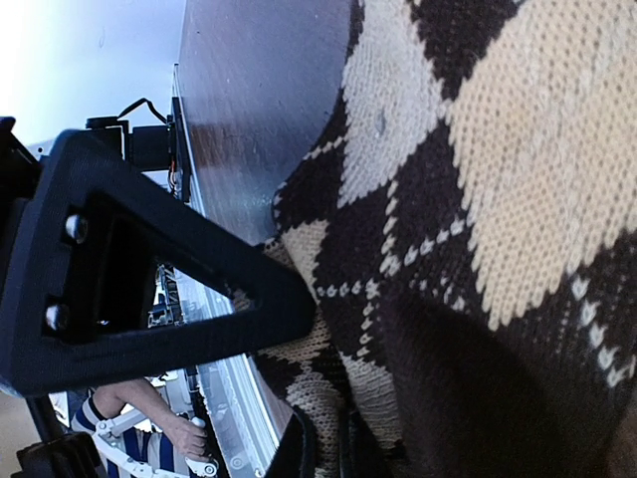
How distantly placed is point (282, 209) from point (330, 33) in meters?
0.052

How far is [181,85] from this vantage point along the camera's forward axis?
16.62 inches

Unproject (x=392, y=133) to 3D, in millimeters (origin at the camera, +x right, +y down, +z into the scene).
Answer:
(13, -19, 59)

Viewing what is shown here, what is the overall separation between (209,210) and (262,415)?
0.536ft

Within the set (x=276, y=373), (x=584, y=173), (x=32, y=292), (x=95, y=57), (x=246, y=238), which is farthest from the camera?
(x=95, y=57)

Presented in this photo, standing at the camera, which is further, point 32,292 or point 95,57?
point 95,57

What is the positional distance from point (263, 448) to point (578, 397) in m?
0.239

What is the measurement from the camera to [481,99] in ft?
0.132

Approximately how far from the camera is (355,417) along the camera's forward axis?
0.263 feet

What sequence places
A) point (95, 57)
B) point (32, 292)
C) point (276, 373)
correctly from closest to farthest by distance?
point (32, 292)
point (276, 373)
point (95, 57)

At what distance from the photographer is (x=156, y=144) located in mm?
391

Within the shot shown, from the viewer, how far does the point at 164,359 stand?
68 mm

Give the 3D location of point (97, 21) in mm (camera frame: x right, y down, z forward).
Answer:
(-375, -357, 391)

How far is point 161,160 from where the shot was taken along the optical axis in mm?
399

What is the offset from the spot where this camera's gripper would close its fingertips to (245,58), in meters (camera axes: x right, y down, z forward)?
(-0.041, -0.145, 0.059)

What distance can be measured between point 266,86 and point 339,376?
113mm

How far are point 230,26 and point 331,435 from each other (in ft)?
0.704

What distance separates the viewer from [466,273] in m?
0.048

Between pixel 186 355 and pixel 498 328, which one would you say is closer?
pixel 498 328

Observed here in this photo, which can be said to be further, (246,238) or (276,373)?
(246,238)

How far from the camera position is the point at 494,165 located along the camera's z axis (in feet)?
0.136

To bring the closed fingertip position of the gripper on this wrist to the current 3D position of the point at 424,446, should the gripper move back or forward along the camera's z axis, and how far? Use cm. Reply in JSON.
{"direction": "back", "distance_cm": 4.2}

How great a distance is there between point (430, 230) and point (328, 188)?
3.0 centimetres

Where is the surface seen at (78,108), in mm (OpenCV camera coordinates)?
(-458, -241, 483)

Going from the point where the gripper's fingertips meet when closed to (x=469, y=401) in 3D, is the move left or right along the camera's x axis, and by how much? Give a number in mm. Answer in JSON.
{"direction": "right", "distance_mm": 22}

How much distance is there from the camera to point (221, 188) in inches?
8.53

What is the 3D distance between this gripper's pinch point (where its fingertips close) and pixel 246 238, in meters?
0.107
